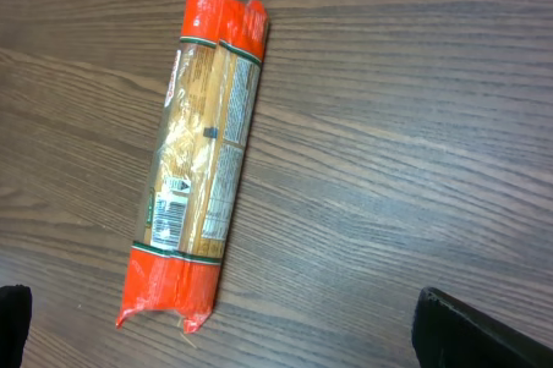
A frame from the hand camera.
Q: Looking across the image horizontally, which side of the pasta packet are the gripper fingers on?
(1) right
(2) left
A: 1
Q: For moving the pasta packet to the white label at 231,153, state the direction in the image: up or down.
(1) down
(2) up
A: 2
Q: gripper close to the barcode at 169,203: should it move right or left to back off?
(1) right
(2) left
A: 1
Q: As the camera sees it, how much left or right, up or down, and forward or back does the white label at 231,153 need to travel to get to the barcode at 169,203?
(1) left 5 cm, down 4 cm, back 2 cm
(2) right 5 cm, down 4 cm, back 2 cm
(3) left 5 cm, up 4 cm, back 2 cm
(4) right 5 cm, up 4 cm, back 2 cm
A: 1
